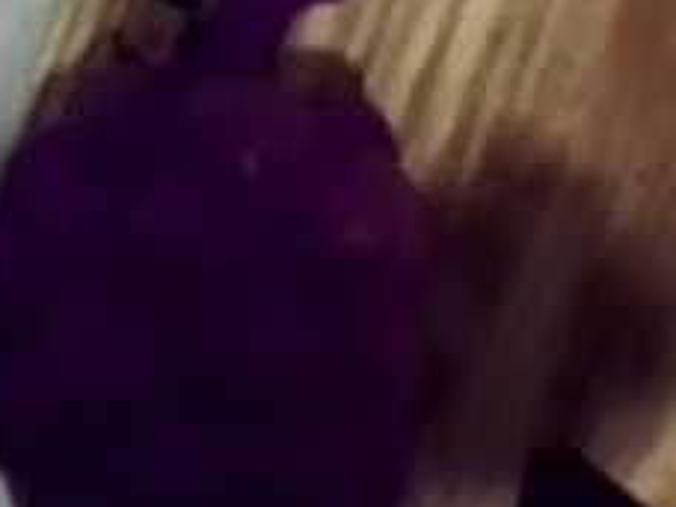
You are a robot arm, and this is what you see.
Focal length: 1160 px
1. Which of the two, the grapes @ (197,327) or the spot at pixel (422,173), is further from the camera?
Seen from the camera, of the grapes @ (197,327) and the spot at pixel (422,173) the further one is the spot at pixel (422,173).
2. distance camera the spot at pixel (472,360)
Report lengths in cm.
The camera sees the spot at pixel (472,360) at a depth of 18.6 centimeters.
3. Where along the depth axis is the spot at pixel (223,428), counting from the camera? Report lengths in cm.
The spot at pixel (223,428) lies at roughly 13.3 centimeters from the camera.
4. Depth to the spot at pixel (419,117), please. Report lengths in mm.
The spot at pixel (419,117) appears at a camera distance of 179 millimeters.
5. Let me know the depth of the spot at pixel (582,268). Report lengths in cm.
Along the camera's viewing axis, the spot at pixel (582,268) is 18.3 centimeters out.
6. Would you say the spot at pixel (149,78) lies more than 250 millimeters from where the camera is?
Nope
